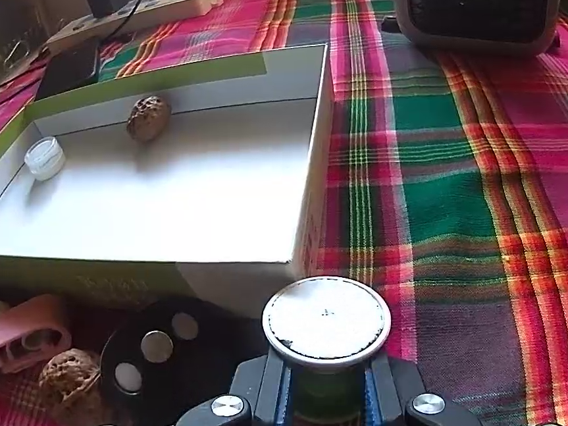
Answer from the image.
### With a horizontal ruler's zero at the left edge of the photo, which has the smaller reading, the round silver lid at (322, 322) or the pink clip at (22, 337)?
the pink clip

### Where should a robot be, right or left of the pink clip at (22, 337), to pull it away from the side edge of the picture it's nearest?
right

